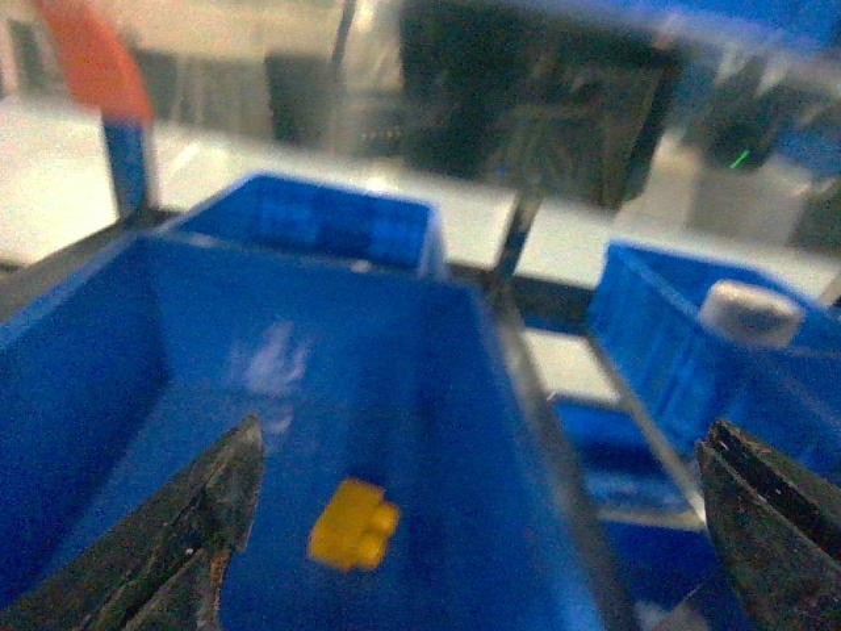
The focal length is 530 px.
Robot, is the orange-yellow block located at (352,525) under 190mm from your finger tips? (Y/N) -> N
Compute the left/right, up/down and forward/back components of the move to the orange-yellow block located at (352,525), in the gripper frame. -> left: 71mm, down: 290mm and forward: 216mm
